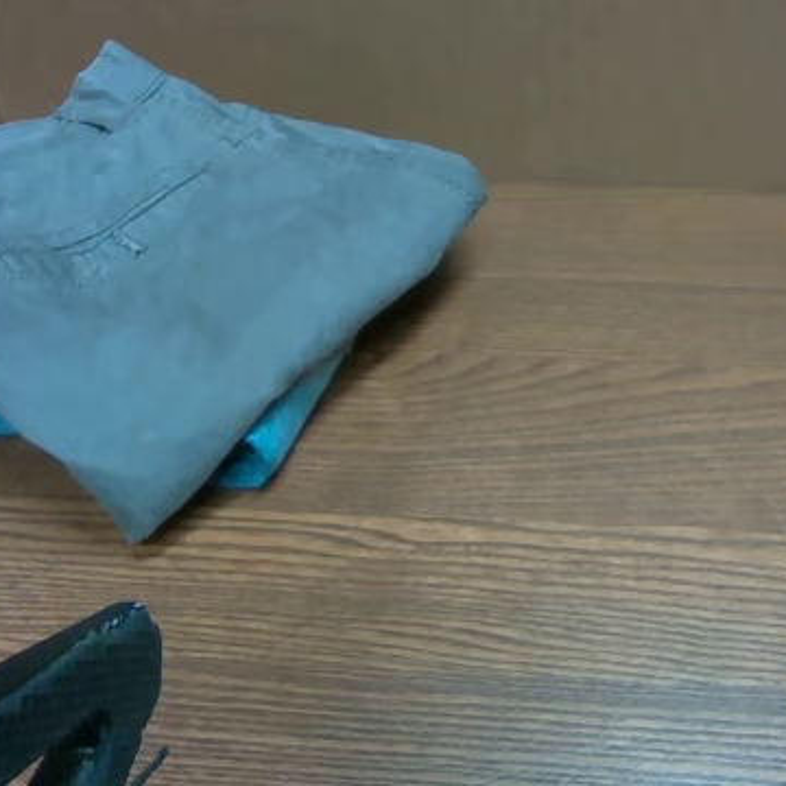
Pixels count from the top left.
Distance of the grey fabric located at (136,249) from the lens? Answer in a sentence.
It's roughly 33.9 centimeters from the lens.
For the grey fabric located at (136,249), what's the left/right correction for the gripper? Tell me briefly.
Roughly 17.5 centimeters left for the grey fabric located at (136,249).
